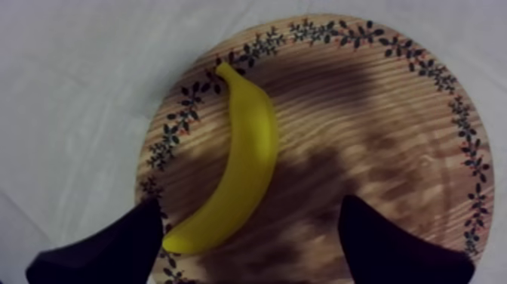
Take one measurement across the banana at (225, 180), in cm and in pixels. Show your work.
Actual span ≈ 12.4 cm
Endpoints: (204, 250), (255, 85)
Span in the image = √((255 − 204)² + (250 − 85)²) = 173 px
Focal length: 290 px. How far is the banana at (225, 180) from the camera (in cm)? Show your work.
Distance from the camera = focal length × actual span ÷ span in the image = 290 × 12.4 ÷ 173 = 20.8 cm
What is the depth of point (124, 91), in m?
0.24
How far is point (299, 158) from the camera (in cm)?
21.9
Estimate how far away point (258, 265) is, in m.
0.22
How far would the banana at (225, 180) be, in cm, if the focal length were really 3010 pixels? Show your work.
Distance from the camera = focal length × actual span ÷ span in the image = 3010 × 12.4 ÷ 173 = 215.7 cm
